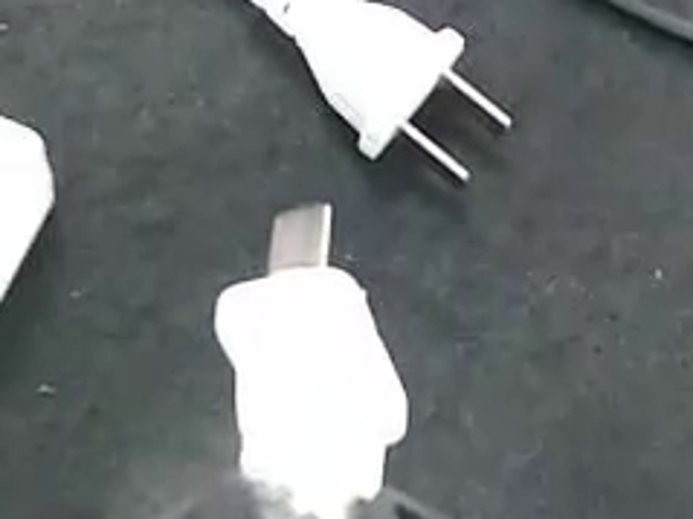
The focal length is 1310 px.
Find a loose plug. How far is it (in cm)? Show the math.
Pixel: (360, 47)
Opposite edges: (323, 93), (417, 21)
Span in pixels = √((417 − 323)² + (93 − 21)²) = 118 px
Actual span ≈ 2.0 cm
Distance from the camera = focal length × actual span / span in pixels = 1310 × 2.0 / 118 = 22.2 cm
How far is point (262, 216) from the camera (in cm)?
22.2
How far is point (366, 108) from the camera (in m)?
0.220
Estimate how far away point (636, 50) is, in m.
0.239
